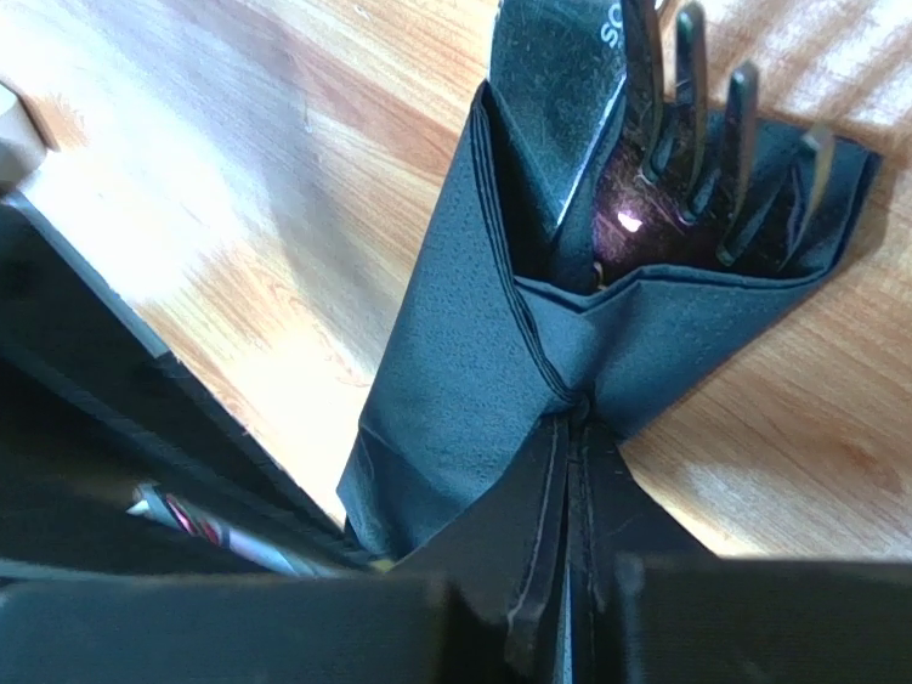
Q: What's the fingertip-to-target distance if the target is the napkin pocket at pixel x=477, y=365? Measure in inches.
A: 0.8 in
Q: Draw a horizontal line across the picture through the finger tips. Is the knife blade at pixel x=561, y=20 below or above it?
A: above
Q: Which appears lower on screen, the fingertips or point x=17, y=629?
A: point x=17, y=629
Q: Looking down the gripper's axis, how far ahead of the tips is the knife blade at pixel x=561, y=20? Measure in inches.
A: 0.5 in
